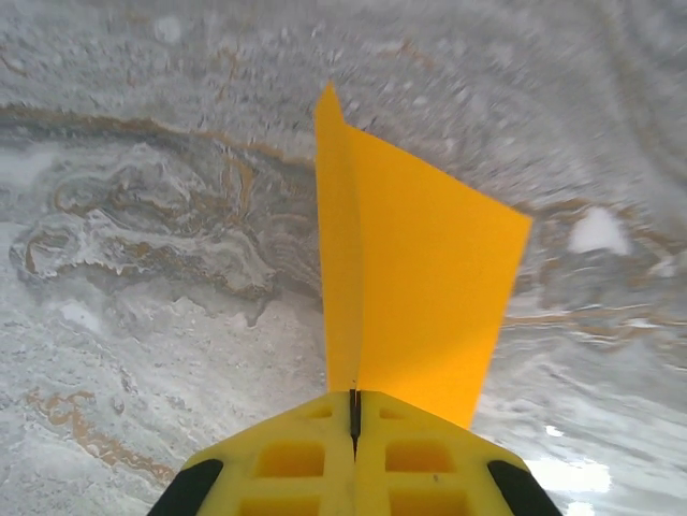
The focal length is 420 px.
Tell me the distance from the camera to the surface at [292, 260].
Estimated at 160 mm.
Estimate, in the real 3D scene, the distance from the surface at [201, 177] to the plane seen at [413, 270].
roughly 88 mm
From where this photo was taken, how far away is the plane seen at [413, 270]?
The plane seen at [413, 270] sits about 154 mm away.
